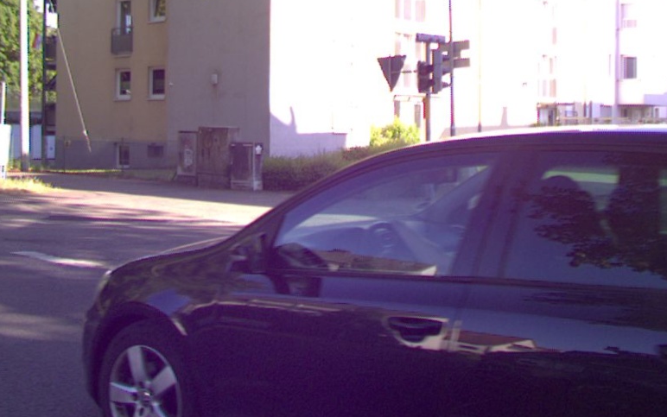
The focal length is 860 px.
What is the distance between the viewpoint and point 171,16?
27929 millimetres

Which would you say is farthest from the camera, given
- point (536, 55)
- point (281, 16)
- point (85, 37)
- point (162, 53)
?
point (536, 55)

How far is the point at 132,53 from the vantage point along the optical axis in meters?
31.4

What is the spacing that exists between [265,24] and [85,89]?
11.3m

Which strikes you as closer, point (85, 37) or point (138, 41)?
point (138, 41)

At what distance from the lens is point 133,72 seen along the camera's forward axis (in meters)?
31.5

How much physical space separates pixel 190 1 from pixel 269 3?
141 inches

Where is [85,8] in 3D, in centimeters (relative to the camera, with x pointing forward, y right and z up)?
(3320, -966, 765)

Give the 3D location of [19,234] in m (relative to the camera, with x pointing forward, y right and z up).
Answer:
(10.99, -3.94, -0.30)

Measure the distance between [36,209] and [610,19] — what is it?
3951 cm

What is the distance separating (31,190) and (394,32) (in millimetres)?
17682

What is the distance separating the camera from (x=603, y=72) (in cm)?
4674

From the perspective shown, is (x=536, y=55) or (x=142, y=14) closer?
(x=142, y=14)

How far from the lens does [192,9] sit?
1074 inches

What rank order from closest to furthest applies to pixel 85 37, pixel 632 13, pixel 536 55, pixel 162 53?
1. pixel 162 53
2. pixel 85 37
3. pixel 536 55
4. pixel 632 13

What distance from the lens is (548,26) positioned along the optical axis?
41539 millimetres

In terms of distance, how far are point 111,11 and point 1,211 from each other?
774 inches

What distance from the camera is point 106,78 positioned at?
32.6m

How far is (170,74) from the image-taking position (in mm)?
28155

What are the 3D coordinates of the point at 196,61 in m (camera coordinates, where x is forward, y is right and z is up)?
(27.25, -4.35, 4.58)

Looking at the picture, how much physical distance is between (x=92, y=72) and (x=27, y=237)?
23891 mm

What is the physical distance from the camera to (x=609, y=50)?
46.8 metres

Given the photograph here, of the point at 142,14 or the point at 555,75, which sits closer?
the point at 142,14
